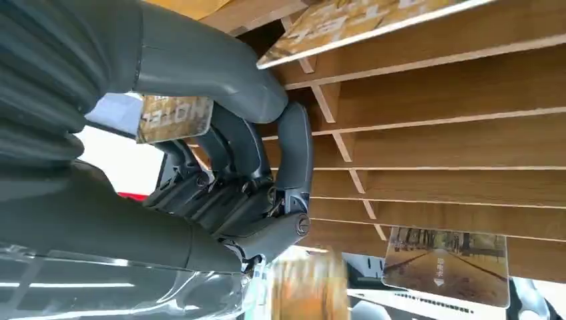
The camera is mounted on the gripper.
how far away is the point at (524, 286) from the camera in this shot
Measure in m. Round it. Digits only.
1.41

